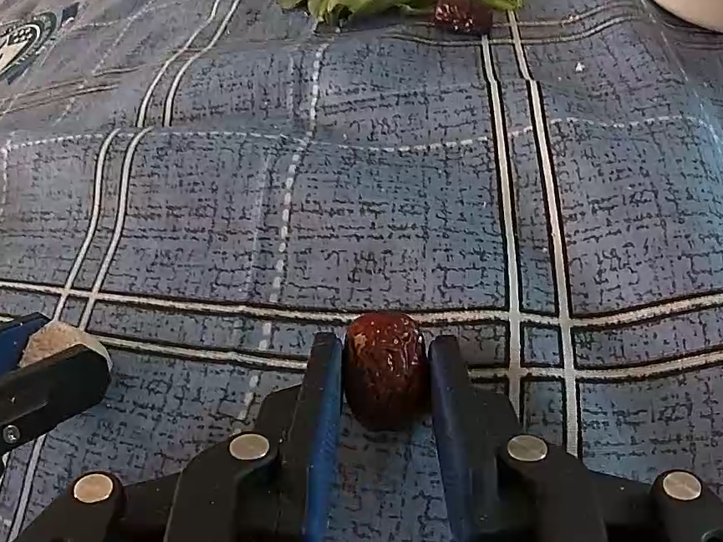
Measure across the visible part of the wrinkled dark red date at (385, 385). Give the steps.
True size: about 2.8 cm
Opposite edges: (385, 312), (385, 428)
Size in the image = 428 - 312 = 116 px
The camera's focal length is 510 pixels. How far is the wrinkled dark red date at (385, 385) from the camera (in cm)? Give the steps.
Distance from the camera = focal length * true size / size in the image = 510 * 2.8 / 116 = 12.3 cm
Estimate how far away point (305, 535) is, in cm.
6.3
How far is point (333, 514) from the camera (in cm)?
11.0
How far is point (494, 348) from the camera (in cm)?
13.1
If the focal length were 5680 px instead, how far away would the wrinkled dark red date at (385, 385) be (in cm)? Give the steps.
Distance from the camera = focal length * true size / size in the image = 5680 * 2.8 / 116 = 137.1 cm
